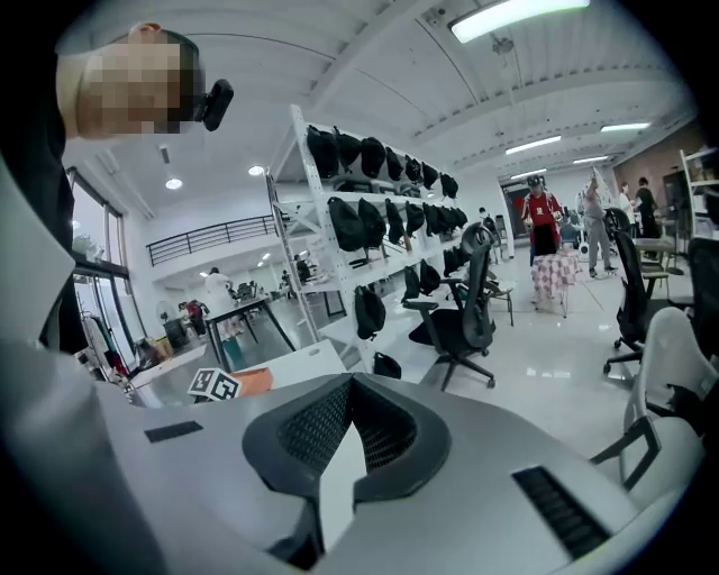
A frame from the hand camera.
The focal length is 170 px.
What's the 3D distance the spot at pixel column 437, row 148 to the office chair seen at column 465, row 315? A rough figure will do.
Estimated: 3.52 m.

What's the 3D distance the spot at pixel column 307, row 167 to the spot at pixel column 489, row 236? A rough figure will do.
Estimated: 1.04 m.

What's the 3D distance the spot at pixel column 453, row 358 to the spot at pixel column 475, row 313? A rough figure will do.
Estimated: 0.46 m.

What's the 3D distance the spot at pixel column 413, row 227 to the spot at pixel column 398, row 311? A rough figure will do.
Estimated: 0.61 m.

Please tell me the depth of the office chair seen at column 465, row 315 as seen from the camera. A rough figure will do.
It's about 0.92 m away.

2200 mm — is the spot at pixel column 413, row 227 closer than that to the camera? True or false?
True.

